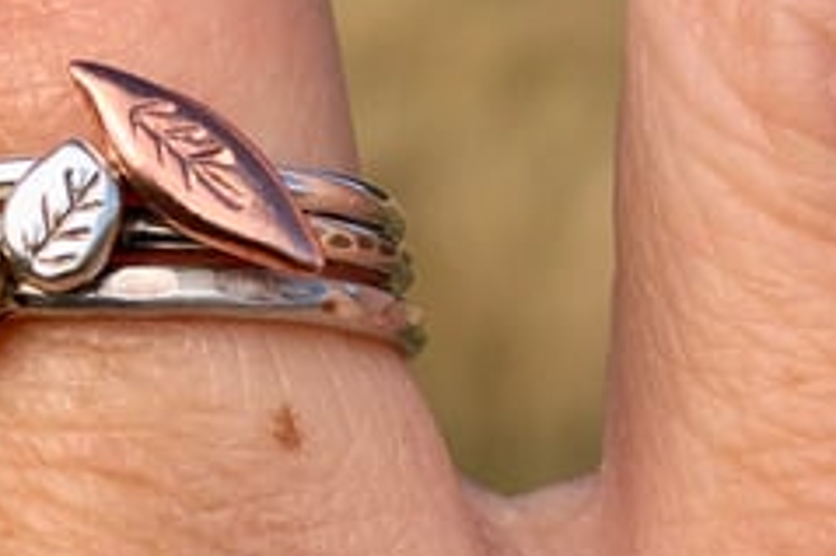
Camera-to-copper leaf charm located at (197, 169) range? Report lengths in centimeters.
12.2

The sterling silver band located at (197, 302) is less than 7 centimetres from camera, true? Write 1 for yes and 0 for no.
0

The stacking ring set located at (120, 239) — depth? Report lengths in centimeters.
12.3

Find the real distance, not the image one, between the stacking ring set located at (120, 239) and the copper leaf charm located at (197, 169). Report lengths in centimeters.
0.4

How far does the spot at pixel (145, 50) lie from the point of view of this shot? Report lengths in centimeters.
12.6

